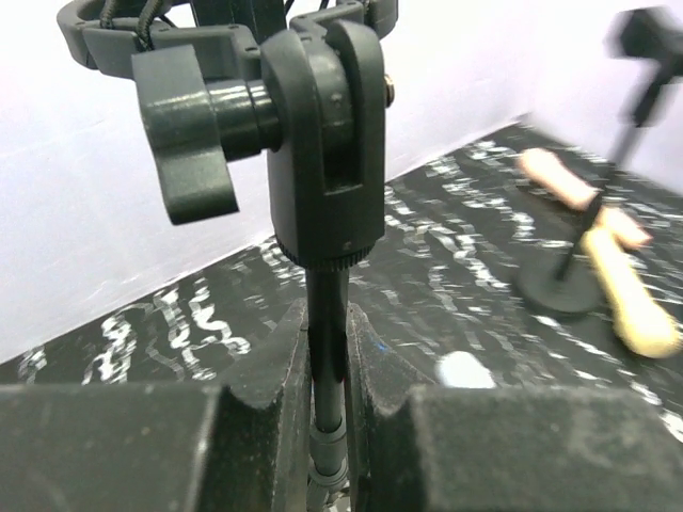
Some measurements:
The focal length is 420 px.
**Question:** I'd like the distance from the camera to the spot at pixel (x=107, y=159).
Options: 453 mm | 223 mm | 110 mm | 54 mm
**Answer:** 453 mm

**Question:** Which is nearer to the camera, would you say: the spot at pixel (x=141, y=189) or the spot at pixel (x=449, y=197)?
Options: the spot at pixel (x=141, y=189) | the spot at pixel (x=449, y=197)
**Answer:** the spot at pixel (x=141, y=189)

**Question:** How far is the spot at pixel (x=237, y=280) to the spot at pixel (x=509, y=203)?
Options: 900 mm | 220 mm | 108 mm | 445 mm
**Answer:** 445 mm

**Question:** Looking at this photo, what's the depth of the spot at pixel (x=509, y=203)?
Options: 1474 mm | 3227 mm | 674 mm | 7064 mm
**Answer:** 674 mm

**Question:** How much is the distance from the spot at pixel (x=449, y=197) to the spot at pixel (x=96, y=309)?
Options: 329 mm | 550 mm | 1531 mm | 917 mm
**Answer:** 550 mm

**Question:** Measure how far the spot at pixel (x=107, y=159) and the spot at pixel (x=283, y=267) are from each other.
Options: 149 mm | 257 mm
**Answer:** 257 mm

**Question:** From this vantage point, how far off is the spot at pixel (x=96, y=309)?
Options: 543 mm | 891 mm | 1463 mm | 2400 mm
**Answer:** 543 mm

